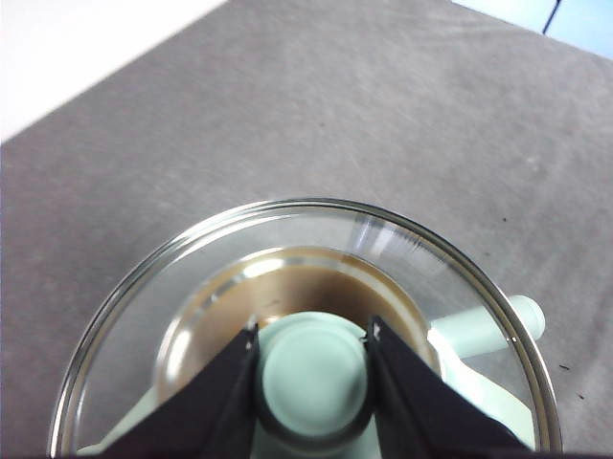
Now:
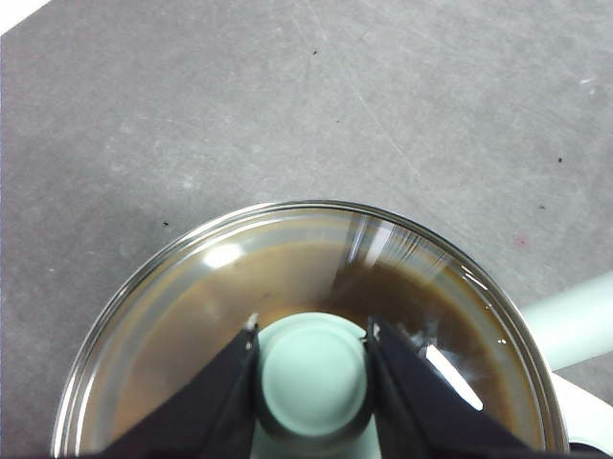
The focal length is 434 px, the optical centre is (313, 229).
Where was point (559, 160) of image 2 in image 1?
[504, 219]
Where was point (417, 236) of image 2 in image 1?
moved
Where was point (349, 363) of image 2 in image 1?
moved
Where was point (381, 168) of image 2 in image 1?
hidden
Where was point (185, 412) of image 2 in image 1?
on the gripper
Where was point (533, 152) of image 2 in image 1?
[484, 212]
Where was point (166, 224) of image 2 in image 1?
hidden
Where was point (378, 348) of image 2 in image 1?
on the gripper
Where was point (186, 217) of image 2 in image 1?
hidden
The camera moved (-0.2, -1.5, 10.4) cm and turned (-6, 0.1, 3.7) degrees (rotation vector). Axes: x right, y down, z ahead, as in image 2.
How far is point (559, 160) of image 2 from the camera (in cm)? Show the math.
Match in image 1: (504, 219)
Lens distortion: small
Without the rotation = (504, 219) rotated by (6, -0.1, -3.7) degrees = (502, 161)
Disparity in x = 502 - 559 = -57 px
Pixels from centre = 502 - 313 = 189 px
Depth = (focal length * move right - pixels from centre * move ahead) / disparity = (434 * (-0.2) - 189 * 10.4) / (-57) = (-86.8 - 1965.6) / (-57) = -2052.4 / (-57) = 36.0 cm
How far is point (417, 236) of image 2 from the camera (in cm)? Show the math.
Match in image 1: it moved, so can't triangulate
Depth by eye: about 16.7 cm
